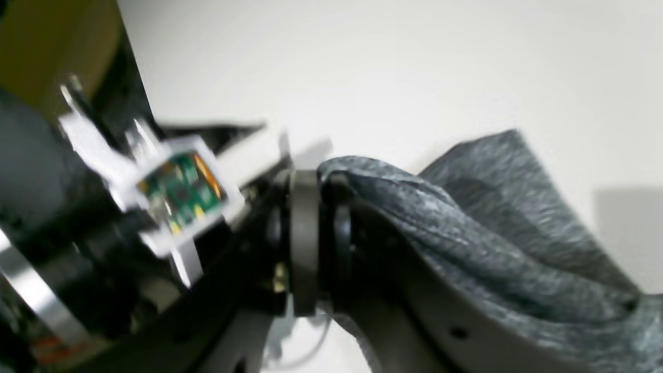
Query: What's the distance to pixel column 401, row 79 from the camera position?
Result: Close to 28.0 cm.
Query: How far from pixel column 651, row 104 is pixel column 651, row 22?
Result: Estimated: 5.7 cm.
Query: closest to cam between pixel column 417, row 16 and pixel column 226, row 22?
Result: I'd say pixel column 417, row 16.
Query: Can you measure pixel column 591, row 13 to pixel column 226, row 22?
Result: Around 35.3 cm, point to point.
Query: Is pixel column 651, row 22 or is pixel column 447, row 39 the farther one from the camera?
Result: Pixel column 447, row 39 is further.
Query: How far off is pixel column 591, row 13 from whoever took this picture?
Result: I'd say 23.5 cm.
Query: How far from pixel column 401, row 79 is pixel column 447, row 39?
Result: Close to 4.5 cm.
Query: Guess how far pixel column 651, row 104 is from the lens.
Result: It's roughly 20.3 cm from the lens.
